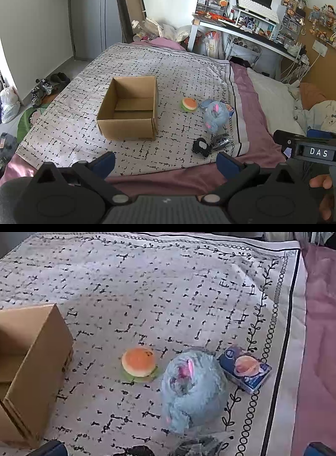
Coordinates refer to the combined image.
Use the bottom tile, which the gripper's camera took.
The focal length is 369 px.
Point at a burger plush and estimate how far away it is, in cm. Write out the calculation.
Position in the image: (139, 363)
Endpoints: (122, 365), (155, 359)
Apparent size = √((155 - 122)² + (365 - 359)²) = 34 px
Real size ≈ 4.8 cm
Depth = focal length · real size / apparent size = 369 · 4.8 / 34 = 52.1 cm
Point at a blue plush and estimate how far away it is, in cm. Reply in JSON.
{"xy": [192, 387], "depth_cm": 44.4}
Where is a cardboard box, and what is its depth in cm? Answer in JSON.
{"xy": [1, 375], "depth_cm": 54.7}
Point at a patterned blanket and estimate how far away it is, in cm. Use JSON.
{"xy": [124, 286], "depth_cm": 74.2}
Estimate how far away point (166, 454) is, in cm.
44.0
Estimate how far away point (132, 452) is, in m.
0.417
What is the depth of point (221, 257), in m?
0.812
